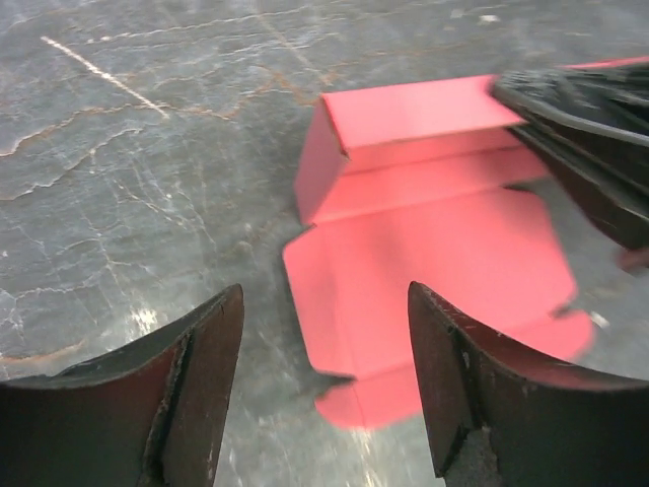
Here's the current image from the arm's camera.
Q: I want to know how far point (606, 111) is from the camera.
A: Estimated at 0.143 m.
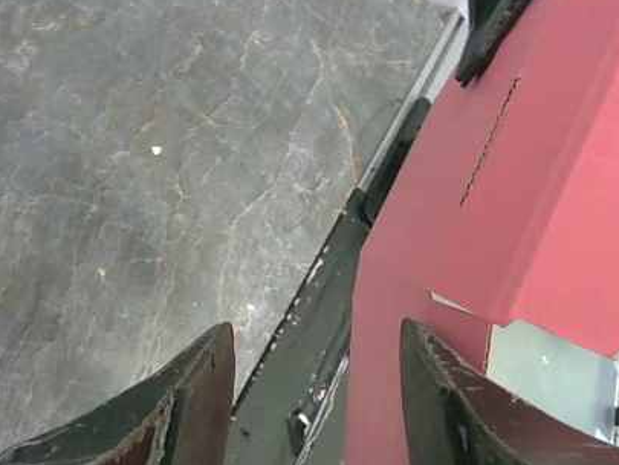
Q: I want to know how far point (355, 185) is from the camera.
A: Estimated at 0.553 m.
